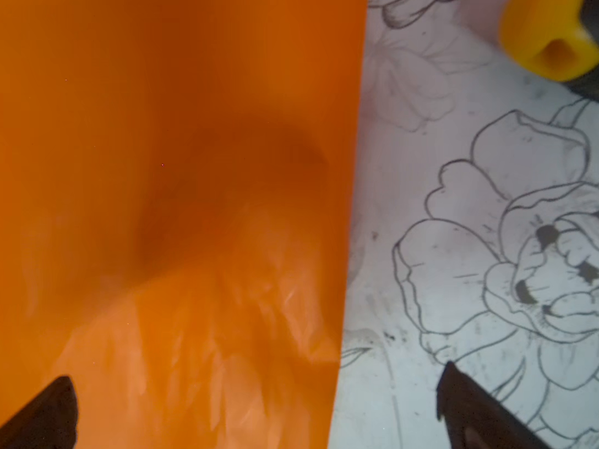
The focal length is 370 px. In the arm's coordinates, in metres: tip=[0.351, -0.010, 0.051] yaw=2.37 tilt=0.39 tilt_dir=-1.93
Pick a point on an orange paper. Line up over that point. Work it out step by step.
Orange paper: at (49, 64)
Where the gripper would land: (272, 322)
Error right in the picture ≈ -0.078 m
Error up in the picture ≈ 0.086 m
Picture right, in the arm's axes = (cos(yaw), sin(yaw)) = (cos(2.37), sin(2.37)) = (-0.717, 0.697)
Picture up, in the arm's axes = (-sin(yaw), cos(yaw)) = (-0.697, -0.717)
Move = error right × picture right + error up × picture up = -0.078 × (-0.717, 0.697) + 0.086 × (-0.697, -0.717) = (-0.004, -0.116) m
New position = tip + move = (0.351, -0.010) + (-0.004, -0.116) = (0.347, -0.126) m
Length of the move = √((-0.004)² + (-0.116)²) = 0.116 m
Lined up before moving (within 0.02 m)? 0.116 ≥ 0.02, so no
